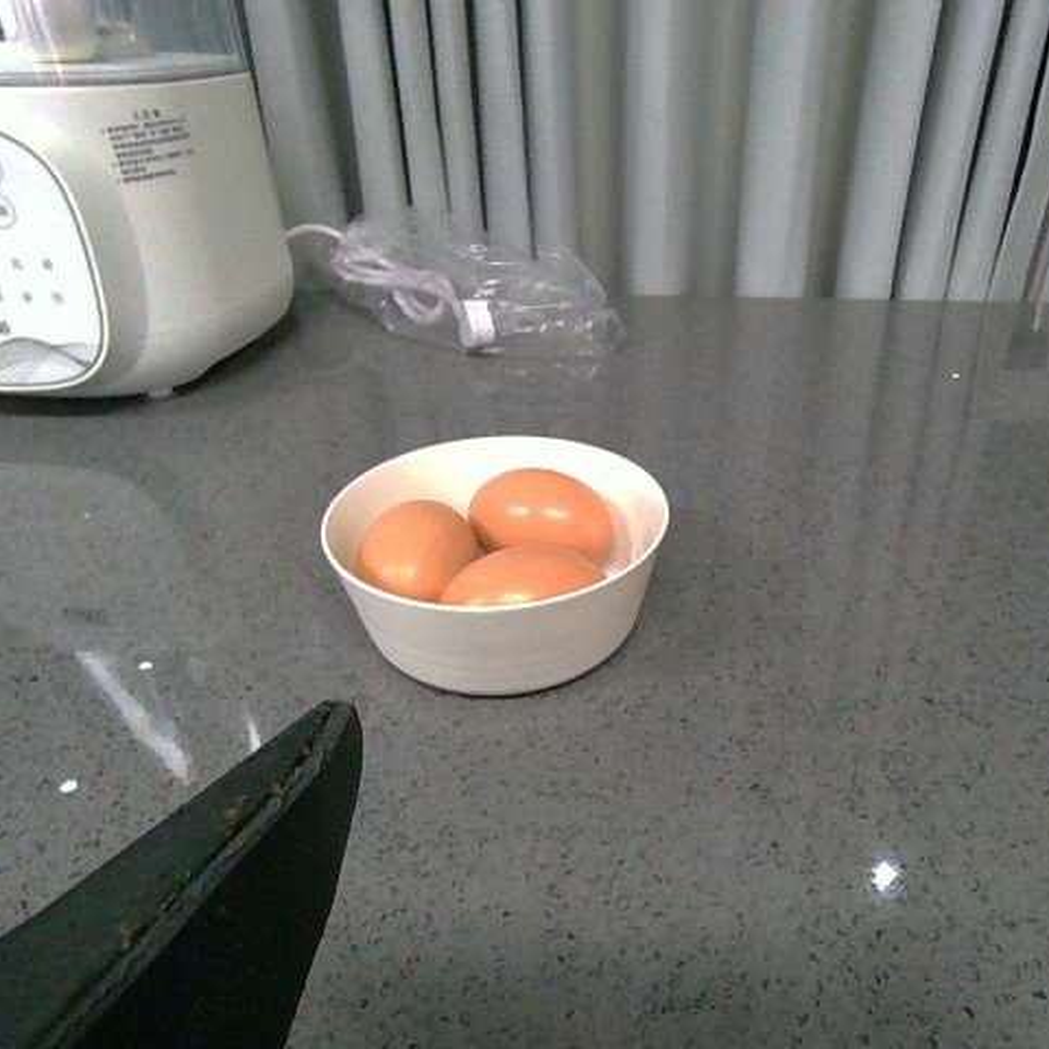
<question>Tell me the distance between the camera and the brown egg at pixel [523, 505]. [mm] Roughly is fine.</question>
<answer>~329 mm.</answer>
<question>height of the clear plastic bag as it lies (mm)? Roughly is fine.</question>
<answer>~50 mm.</answer>
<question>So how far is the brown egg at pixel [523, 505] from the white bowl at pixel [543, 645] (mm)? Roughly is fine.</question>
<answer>~73 mm.</answer>
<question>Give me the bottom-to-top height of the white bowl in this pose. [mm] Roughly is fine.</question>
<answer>~46 mm.</answer>
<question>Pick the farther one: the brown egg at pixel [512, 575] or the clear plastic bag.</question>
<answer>The clear plastic bag.</answer>
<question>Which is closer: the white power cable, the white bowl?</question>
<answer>The white bowl.</answer>
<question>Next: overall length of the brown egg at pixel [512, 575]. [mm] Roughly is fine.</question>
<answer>~47 mm.</answer>
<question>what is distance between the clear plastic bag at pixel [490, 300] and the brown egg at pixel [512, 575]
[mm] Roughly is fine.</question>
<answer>~357 mm.</answer>
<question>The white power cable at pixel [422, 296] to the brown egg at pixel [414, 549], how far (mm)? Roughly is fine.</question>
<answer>~403 mm.</answer>
